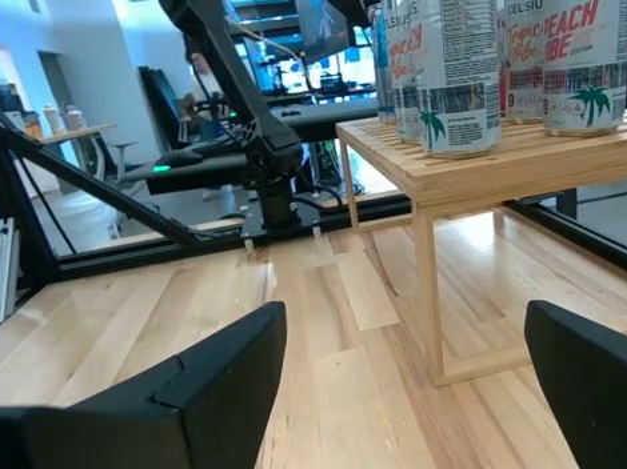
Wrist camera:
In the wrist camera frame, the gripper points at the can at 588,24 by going up.
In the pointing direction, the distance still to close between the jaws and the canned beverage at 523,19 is 12.4 inches.
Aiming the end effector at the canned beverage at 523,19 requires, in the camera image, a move up.
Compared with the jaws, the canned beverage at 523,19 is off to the right.
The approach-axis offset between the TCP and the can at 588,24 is 8.7 inches.
